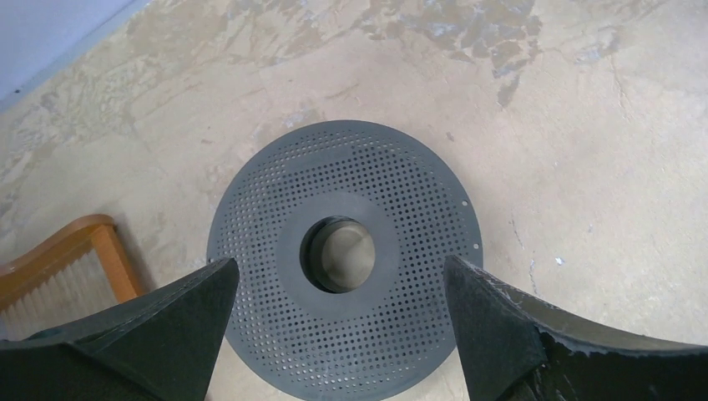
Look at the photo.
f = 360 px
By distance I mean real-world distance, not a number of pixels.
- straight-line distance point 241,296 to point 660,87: 38.0 cm
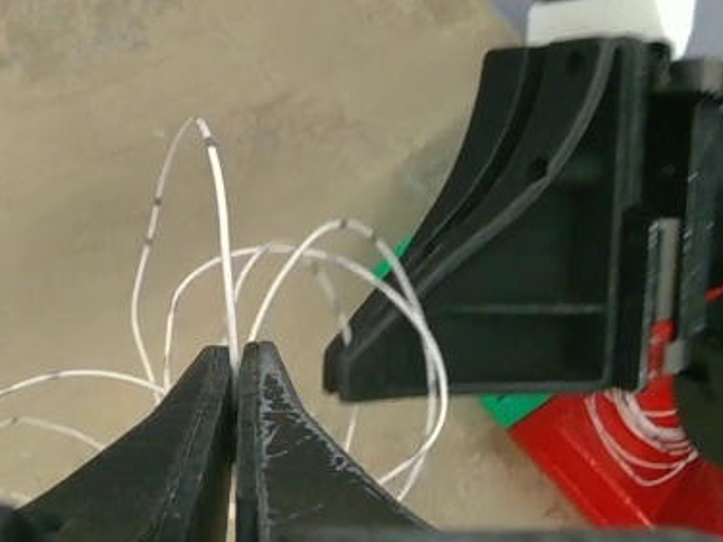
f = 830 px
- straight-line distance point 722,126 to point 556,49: 5.8 cm
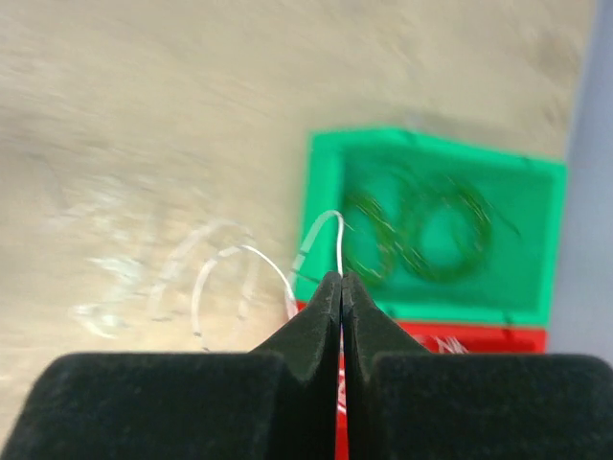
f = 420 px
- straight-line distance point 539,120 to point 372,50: 17.1 cm
